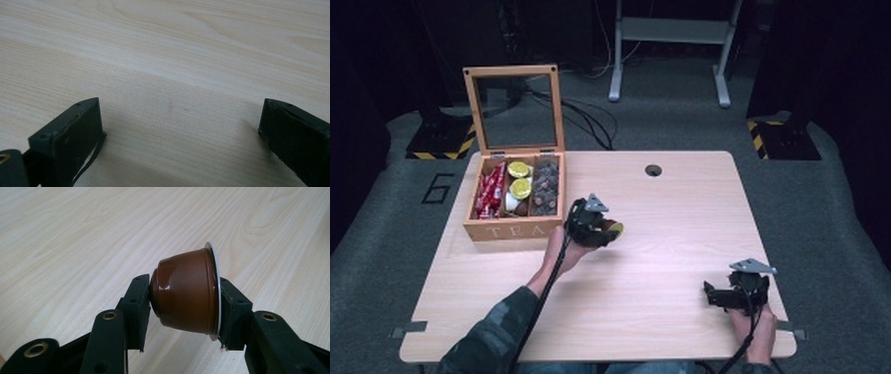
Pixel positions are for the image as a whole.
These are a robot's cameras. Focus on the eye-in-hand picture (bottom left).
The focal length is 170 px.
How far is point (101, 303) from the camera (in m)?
0.169
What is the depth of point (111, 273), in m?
0.185
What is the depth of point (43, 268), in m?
0.187
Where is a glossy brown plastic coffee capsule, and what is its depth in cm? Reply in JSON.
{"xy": [186, 291], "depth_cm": 8.4}
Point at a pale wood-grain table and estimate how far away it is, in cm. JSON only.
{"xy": [78, 234], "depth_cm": 21.1}
